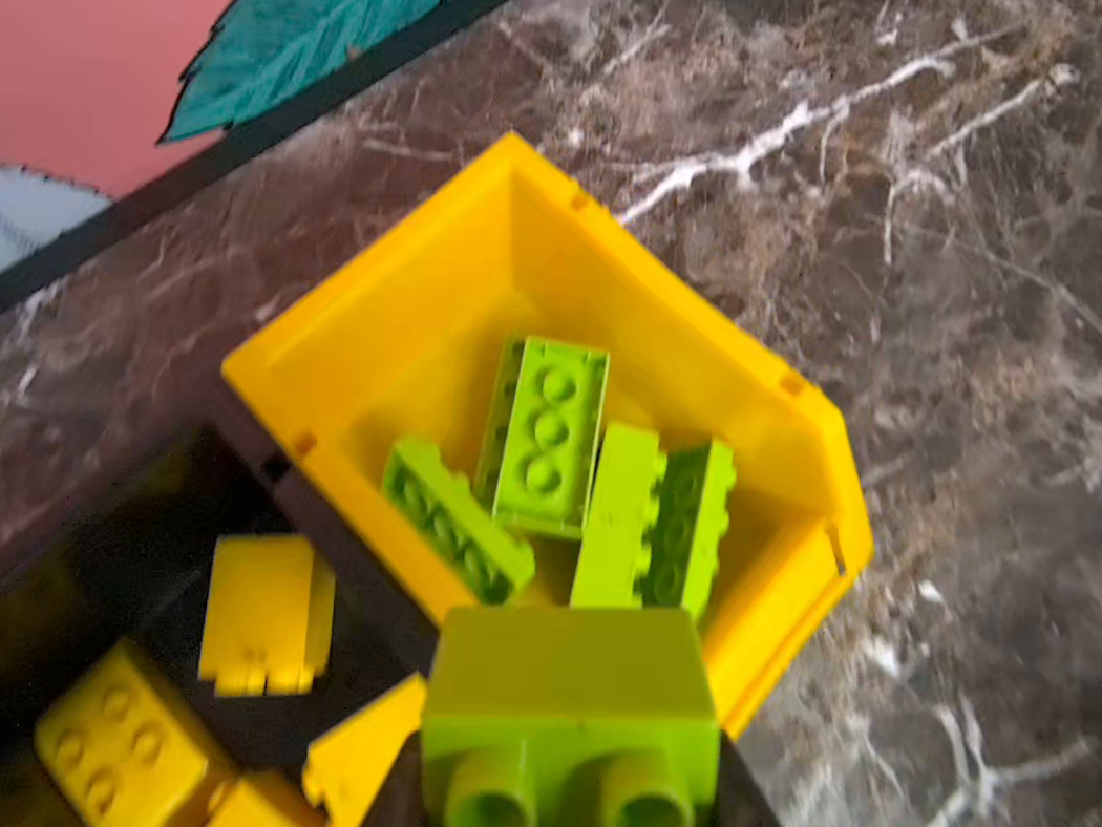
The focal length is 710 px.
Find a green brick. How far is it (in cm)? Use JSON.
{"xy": [428, 492], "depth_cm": 24.2}
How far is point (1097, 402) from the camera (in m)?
0.305
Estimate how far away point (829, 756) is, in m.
0.249
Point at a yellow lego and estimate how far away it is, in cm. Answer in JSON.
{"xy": [120, 741], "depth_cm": 21.7}
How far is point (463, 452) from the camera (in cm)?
27.7
